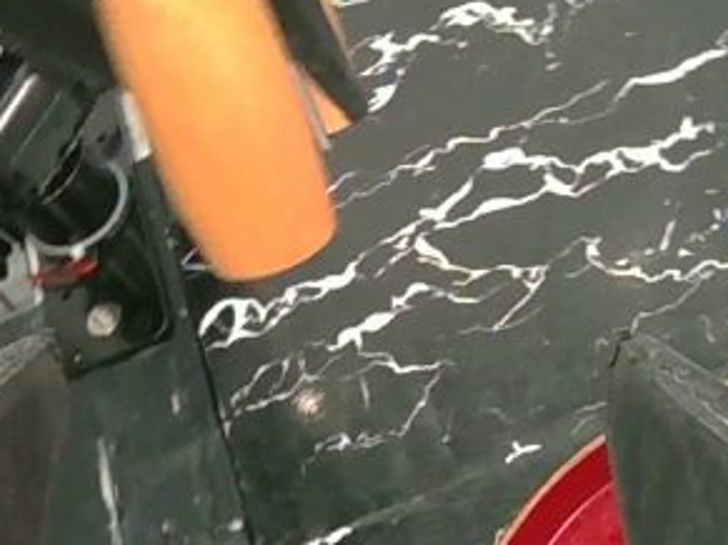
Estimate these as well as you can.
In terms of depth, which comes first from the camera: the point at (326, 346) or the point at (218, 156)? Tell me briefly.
The point at (218, 156) is closest.
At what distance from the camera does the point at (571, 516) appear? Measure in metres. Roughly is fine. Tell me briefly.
Approximately 0.47m.
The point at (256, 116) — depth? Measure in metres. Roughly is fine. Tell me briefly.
Somewhere near 0.20m.
